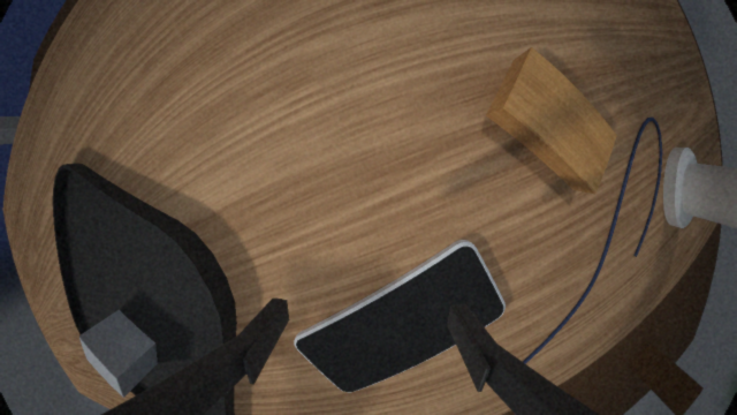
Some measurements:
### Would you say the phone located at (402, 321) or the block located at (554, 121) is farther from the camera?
The phone lies farther out.

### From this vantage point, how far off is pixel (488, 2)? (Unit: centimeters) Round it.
Roughly 12cm from the viewpoint.

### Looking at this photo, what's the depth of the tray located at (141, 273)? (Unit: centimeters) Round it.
17cm.

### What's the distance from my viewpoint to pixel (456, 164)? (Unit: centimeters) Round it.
Roughly 15cm from the viewpoint.

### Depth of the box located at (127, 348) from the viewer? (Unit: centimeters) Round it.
Estimated at 15cm.

